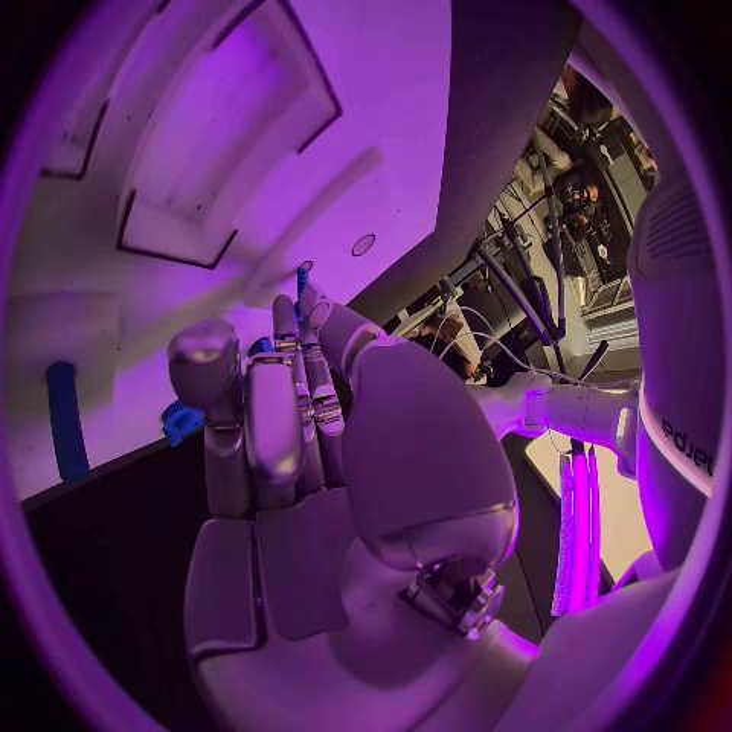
Find the depth of the surface at (427, 147). 0.100 meters.
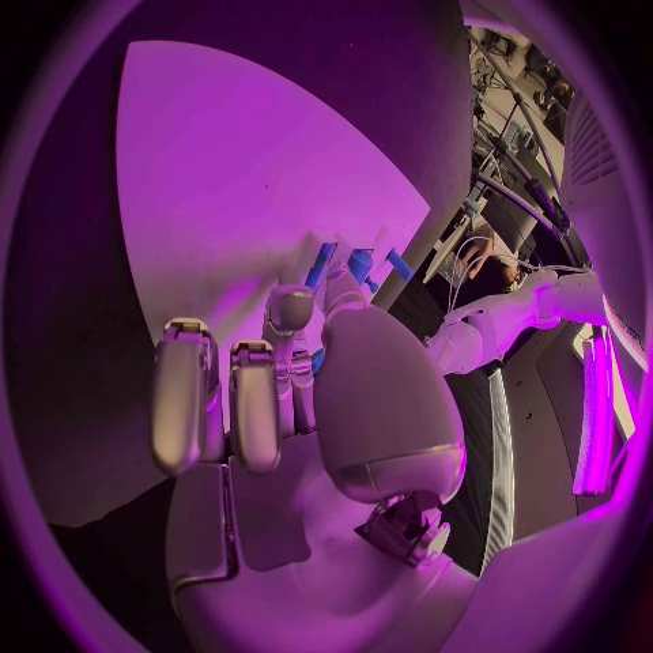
Find the depth of the surface at (286, 136). 0.068 meters.
